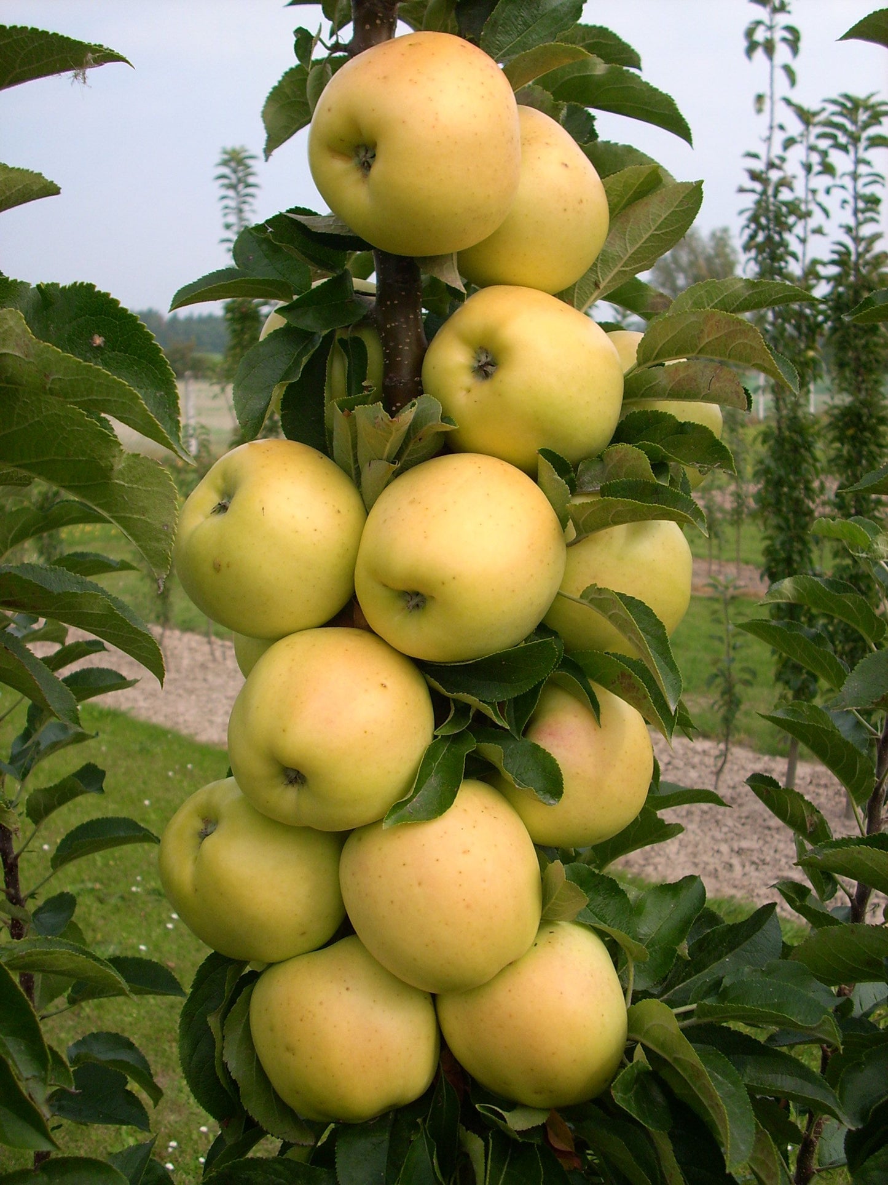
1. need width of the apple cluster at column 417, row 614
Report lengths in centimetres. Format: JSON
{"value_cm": 18.3}
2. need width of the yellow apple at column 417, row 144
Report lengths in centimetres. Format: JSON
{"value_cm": 7.9}
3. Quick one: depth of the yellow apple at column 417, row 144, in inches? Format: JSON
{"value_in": 20.4}
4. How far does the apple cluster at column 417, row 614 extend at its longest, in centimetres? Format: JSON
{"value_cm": 40.1}
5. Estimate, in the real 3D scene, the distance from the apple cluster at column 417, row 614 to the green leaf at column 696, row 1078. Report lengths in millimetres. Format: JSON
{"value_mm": 195}
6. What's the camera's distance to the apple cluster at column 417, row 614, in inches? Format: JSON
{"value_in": 21.1}
